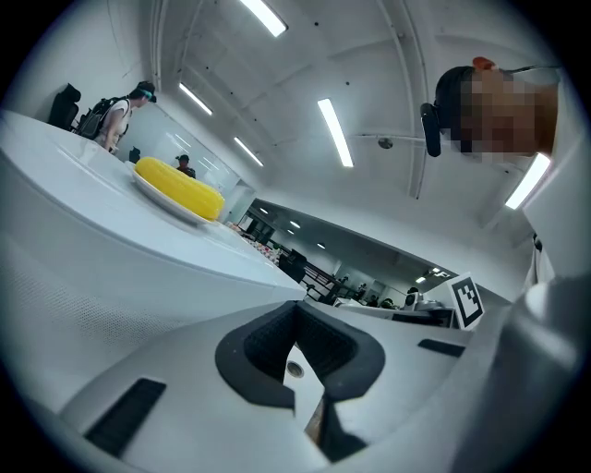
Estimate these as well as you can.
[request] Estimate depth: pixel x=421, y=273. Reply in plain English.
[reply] Around 3.0 m.
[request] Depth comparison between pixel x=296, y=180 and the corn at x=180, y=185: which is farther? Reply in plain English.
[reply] pixel x=296, y=180
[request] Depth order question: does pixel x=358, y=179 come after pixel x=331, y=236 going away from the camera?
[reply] no
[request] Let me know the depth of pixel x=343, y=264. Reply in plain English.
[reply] It's roughly 4.1 m from the lens.
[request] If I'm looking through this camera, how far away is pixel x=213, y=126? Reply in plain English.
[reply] It's about 3.4 m away.
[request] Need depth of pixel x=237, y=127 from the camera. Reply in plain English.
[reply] 3.8 m from the camera.
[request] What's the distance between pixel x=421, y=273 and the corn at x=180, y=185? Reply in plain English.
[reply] Best guess: 4.8 m.
